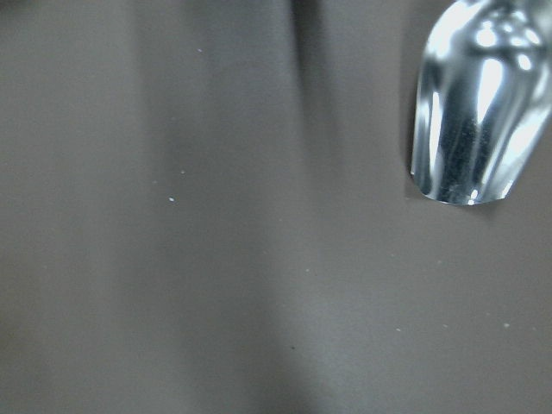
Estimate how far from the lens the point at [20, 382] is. 0.324 m
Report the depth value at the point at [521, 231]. 0.305 m
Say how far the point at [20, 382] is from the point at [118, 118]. 0.230 m
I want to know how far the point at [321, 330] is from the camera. 0.313 m
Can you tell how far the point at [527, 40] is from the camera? 0.276 m
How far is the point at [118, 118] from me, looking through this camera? 0.317 m
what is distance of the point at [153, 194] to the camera 0.317 m
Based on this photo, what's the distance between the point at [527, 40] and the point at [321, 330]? 0.257 m
